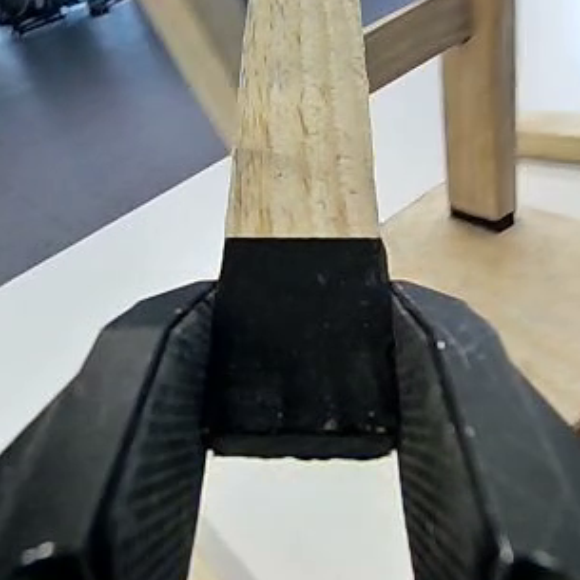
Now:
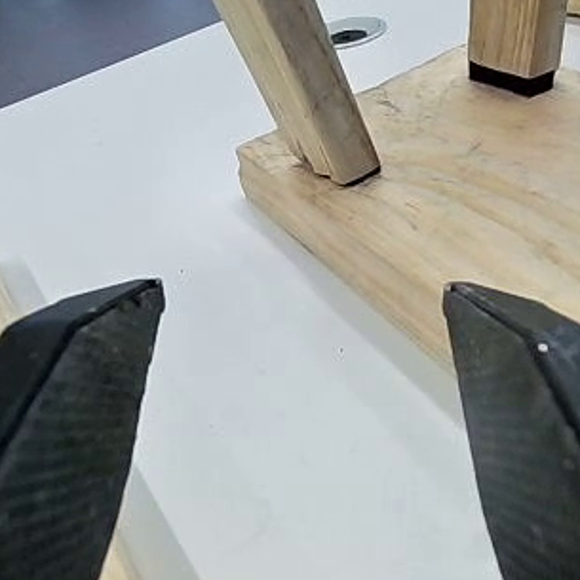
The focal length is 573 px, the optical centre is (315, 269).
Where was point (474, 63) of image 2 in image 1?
[453, 208]
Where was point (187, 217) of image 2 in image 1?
hidden
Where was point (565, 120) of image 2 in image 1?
[528, 253]
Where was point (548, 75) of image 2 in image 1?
[510, 215]
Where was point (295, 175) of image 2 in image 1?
hidden
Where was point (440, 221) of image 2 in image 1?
hidden
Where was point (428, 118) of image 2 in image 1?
[423, 256]
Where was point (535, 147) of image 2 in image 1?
[507, 279]
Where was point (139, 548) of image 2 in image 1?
out of view
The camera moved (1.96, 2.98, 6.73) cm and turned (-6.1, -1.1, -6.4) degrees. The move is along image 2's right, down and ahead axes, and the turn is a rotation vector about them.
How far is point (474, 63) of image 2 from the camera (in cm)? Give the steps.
In image 1: (453, 208)
Lens distortion: small
Corrected for the turn = (453, 208) rotated by (6.1, 1.1, 6.4) degrees = (476, 162)
Parallax in y = 162 - 63 = 99 px
Pixels from centre = 162 - 269 = -107 px
Depth = (focal length * move down - pixels from centre * move ahead) / parallax = (573 * 2.98 - (-107) * 6.73) / 99 = (1707.54 - (-720.11)) / 99 = 2427.65 / 99 = 24.5 cm
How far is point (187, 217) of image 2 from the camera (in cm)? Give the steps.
In image 1: hidden, so can't triangulate
Depth ≈ 26.2 cm
